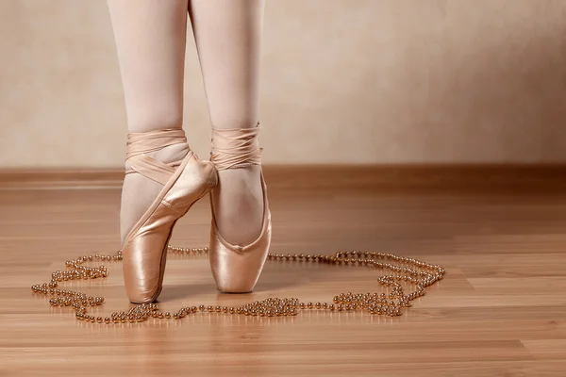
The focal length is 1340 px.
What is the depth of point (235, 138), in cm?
204.8
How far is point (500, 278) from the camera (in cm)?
215.0
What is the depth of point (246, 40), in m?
2.037
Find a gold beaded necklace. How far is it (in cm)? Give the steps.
Pixel: (266, 304)
Edges: (34, 290), (441, 276)
Size in pixels = sqrt((441 - 34)^2 + (290 - 276)^2) = 407 px
Physical size ≈ 62.0 cm
Depth = focal length * physical size / size in pixels = 1340 * 62.0 / 407 = 204.1 cm
